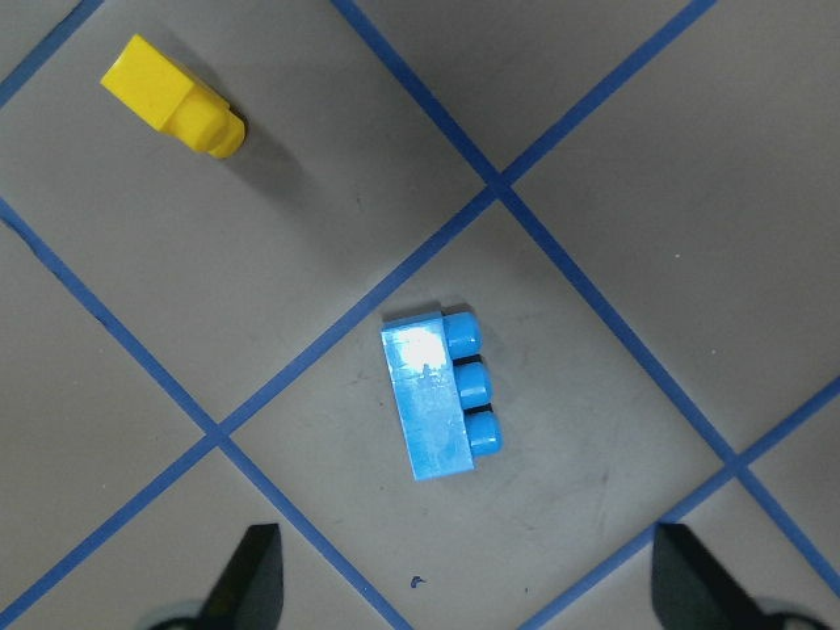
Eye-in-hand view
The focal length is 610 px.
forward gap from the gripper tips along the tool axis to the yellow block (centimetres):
16.0
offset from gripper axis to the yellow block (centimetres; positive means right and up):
[-14.7, 15.4]
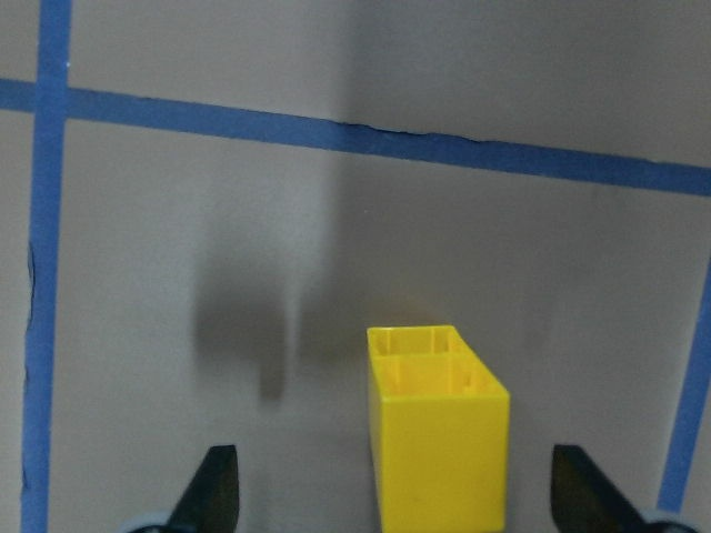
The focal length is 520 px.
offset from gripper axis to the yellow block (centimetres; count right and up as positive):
[0.7, 2.8]
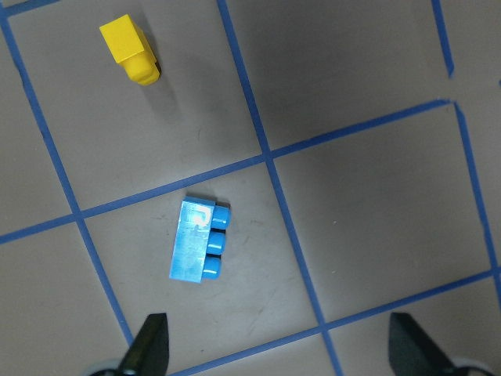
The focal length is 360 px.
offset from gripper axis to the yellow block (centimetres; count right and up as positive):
[-13.4, 17.3]
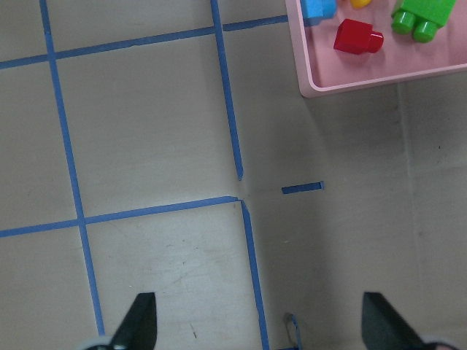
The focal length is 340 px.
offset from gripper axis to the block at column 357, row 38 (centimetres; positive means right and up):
[14.3, 20.3]
